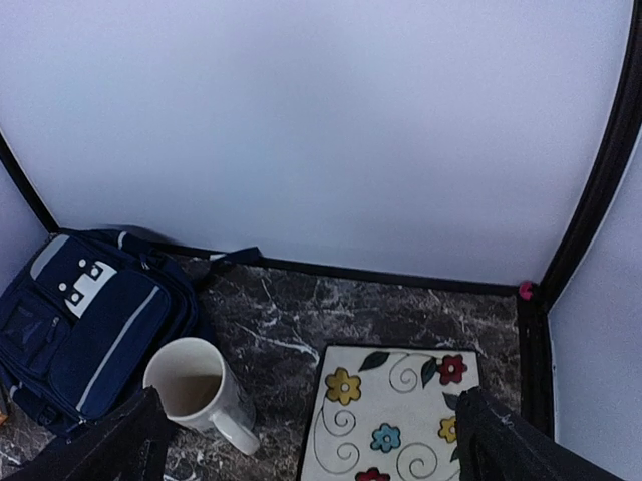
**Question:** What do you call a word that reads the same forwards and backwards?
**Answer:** It is called a palindrome.

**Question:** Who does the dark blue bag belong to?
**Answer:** Can't tell from the photo.

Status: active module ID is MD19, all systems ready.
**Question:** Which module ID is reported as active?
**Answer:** The active module ID is MD19.

**Question:** Estimate the true distance between the spot at pixel [175, 287] and the flowered notebook at pixel [401, 411]. In centimetres, please. A rough figure will do.
**Answer:** 37 cm

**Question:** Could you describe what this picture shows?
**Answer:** A navy bag, a white mug and a white flat item decorated with colourful flowers and swirls sit on a dark marbled surface in front of pale panels with black edges.

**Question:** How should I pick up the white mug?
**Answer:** Grip it gently by the handle and keep it upright in case there's something inside.

